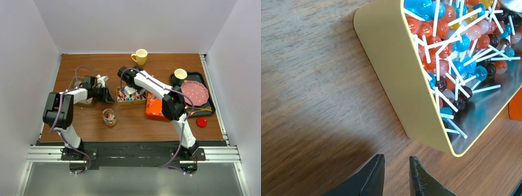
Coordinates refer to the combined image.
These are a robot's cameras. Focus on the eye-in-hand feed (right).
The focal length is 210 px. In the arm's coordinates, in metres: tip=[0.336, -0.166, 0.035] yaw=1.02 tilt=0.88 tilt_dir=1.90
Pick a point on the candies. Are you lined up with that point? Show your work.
Candies: pixel (457, 43)
Spot straight below the gripper: (378, 150)
Gap right in the picture ~ 0.076 m
Gap up in the picture ~ 0.088 m
Picture right, in the arm's axes = (cos(yaw), sin(yaw)) = (cos(1.02), sin(1.02)) = (0.523, 0.852)
Picture up, in the arm's axes = (-sin(yaw), cos(yaw)) = (-0.852, 0.523)
Move = gap right * picture right + gap up * picture up = 0.076 * (0.523, 0.852) + 0.088 * (-0.852, 0.523) = (-0.035, 0.111) m
Goal = tip + move = (0.336, -0.166) + (-0.035, 0.111) = (0.301, -0.055) m
Distance to move = sqrt((-0.035)**2 + 0.111**2) = 0.116 m
Lined up (within 0.02 m)? 0.116 >= 0.02, so no
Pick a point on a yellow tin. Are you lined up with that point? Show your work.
Yellow tin: pixel (394, 75)
Spot straight below the gripper: (378, 150)
Gap right in the picture ~ -0.003 m
Gap up in the picture ~ 0.058 m
Picture right, in the arm's axes = (cos(yaw), sin(yaw)) = (cos(1.02), sin(1.02)) = (0.523, 0.852)
Picture up, in the arm's axes = (-sin(yaw), cos(yaw)) = (-0.852, 0.523)
Move = gap right * picture right + gap up * picture up = -0.003 * (0.523, 0.852) + 0.058 * (-0.852, 0.523) = (-0.051, 0.028) m
Goal = tip + move = (0.336, -0.166) + (-0.051, 0.028) = (0.285, -0.138) m
Distance to move = sqrt((-0.051)**2 + 0.028**2) = 0.058 m
Lined up (within 0.02 m)? 0.058 >= 0.02, so no
